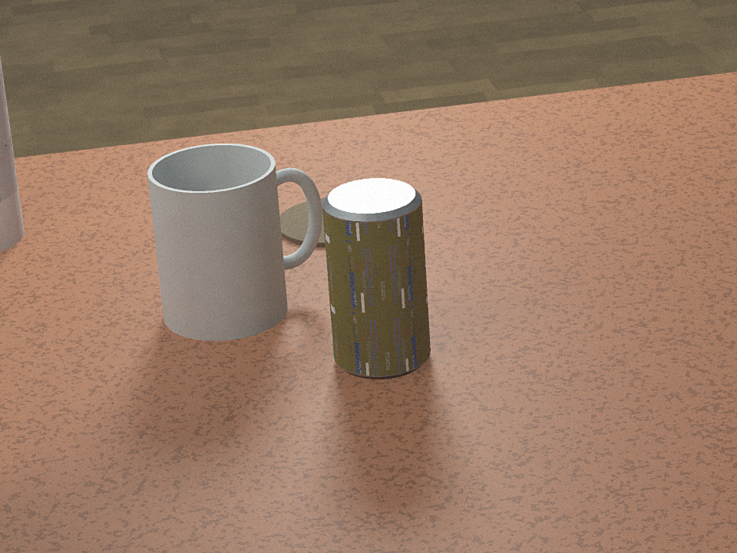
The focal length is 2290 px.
How far away from the viewer does the mug near <224, 239> sit? Measure in metres.
1.58

the depth at the can near <377, 278>? Measure in metres.
1.50

Find the depth of the spot at <273, 162>. Measure in metres.
1.60

Find the distance between the mug near <224, 239> and the spot at <226, 175>. Measure in metres.
0.09

Depth estimate for the spot at <101, 229>, please. Measure in metres.
1.80

How far does the camera sit from the spot at <205, 213>? Measure in metres.
1.57

depth from camera for the spot at <162, 243>
Measure in metres.
1.60

